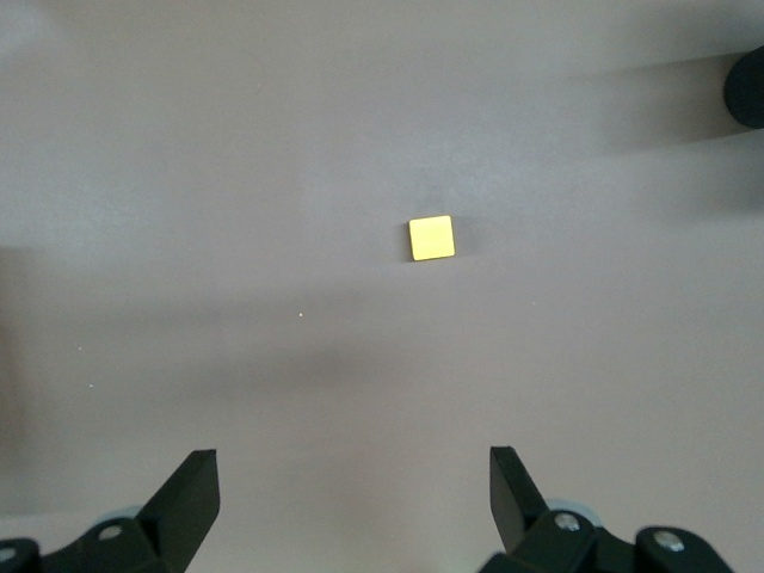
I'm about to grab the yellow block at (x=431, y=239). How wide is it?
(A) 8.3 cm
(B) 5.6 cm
B
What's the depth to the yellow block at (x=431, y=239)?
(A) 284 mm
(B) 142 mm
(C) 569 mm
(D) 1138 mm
C
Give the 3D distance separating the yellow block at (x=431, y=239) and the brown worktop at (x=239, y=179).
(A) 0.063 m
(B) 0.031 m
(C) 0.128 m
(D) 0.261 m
D
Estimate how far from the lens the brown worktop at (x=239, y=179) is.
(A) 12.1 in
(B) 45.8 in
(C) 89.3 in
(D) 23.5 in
D
